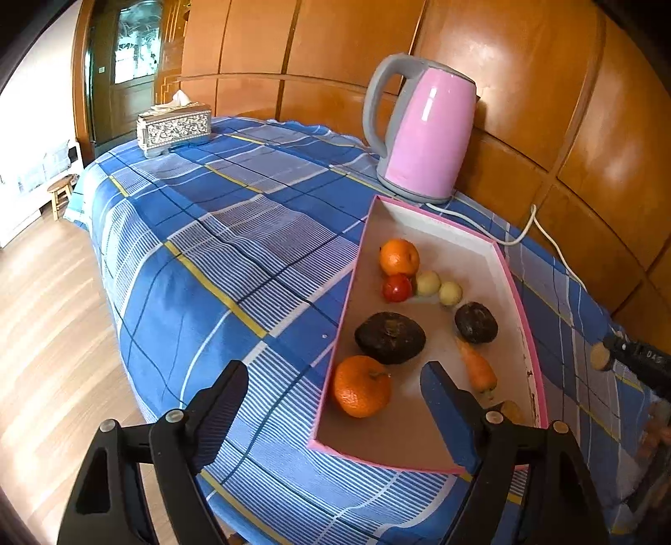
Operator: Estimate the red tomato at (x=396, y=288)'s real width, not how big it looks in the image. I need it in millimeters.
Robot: Around 27 mm
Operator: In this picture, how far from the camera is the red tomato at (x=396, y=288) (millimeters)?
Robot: Around 219 mm
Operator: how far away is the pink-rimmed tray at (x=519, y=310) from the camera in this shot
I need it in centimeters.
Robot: Around 22.3 cm
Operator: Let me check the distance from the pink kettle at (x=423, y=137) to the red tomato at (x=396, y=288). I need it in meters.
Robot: Around 0.271 m
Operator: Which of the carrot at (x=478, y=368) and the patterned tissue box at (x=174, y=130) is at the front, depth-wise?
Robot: The carrot
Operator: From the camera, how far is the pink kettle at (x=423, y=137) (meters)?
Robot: Around 0.327 m
